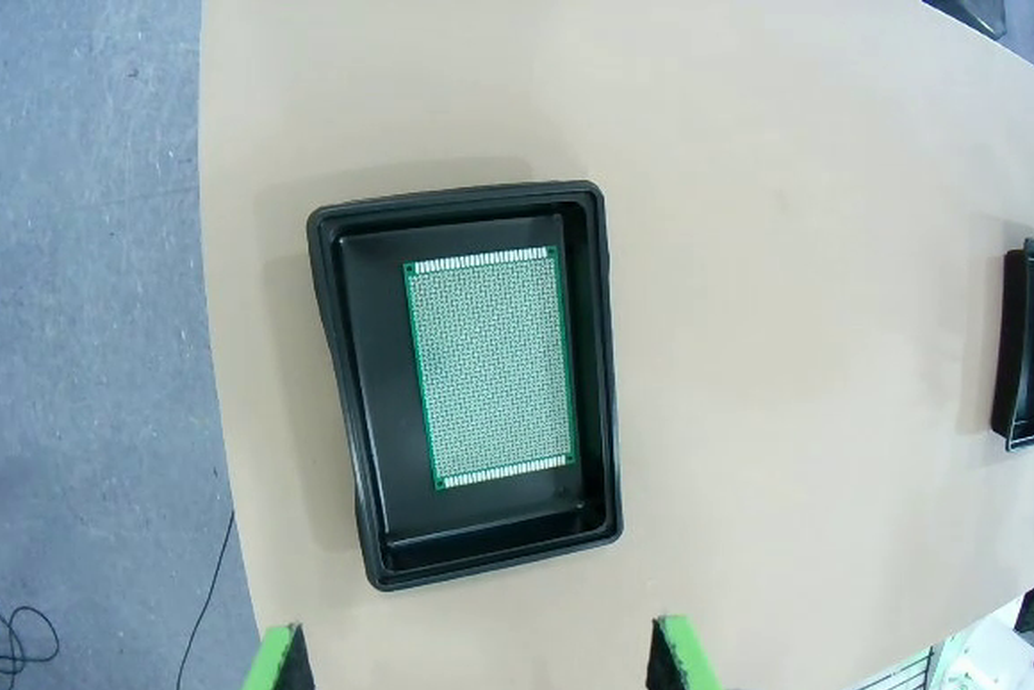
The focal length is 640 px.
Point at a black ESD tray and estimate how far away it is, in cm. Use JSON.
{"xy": [426, 533], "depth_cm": 34.5}
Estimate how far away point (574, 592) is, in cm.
38.3
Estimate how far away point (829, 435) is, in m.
0.403
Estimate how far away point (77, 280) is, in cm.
100.5
